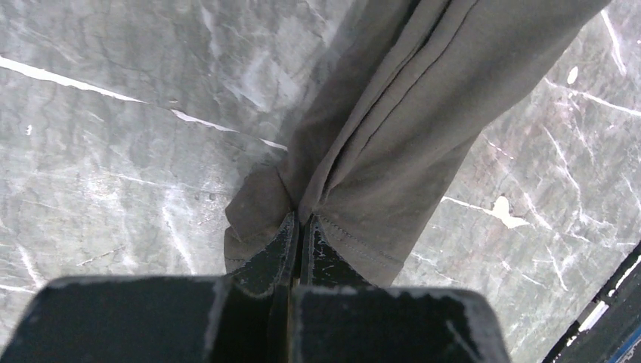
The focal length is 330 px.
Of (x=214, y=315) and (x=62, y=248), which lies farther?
(x=62, y=248)

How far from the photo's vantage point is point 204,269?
176mm

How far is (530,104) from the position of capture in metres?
0.173

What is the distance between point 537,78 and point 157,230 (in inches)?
8.10

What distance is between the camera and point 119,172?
14.8 centimetres

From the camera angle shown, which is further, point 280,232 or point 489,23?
point 489,23

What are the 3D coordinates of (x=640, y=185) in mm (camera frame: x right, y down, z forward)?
(210, 1, 211)

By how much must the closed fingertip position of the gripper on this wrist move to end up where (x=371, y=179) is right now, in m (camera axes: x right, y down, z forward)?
(0.032, -0.019, 0.016)

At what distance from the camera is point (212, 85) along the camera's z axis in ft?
0.461

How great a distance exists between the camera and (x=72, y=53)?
0.415ft

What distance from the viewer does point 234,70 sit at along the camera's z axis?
5.50 inches

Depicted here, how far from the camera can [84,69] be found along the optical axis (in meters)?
0.129

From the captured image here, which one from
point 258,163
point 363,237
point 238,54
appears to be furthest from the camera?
point 363,237

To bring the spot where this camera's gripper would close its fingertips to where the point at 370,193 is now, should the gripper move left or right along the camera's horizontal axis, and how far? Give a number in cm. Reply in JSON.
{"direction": "right", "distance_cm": 3.2}

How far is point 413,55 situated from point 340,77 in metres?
0.035

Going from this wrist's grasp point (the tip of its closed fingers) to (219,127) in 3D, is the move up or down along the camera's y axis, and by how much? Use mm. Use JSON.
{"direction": "up", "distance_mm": 43}

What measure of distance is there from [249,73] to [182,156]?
4.9 centimetres

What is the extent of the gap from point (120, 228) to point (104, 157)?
37 mm

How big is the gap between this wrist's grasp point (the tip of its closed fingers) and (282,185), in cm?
2.2

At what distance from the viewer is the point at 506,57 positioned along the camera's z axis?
0.155 meters

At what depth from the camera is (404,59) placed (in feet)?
0.478

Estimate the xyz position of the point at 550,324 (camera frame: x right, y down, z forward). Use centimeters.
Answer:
(18.1, 11.0, 25.3)

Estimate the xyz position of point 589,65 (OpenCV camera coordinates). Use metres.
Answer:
(0.142, -0.062, 0.170)

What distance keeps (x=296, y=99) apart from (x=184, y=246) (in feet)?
0.311

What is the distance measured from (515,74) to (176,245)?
18.9 cm

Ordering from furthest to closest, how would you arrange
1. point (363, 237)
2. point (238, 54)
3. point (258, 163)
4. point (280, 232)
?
point (363, 237) > point (258, 163) > point (238, 54) > point (280, 232)
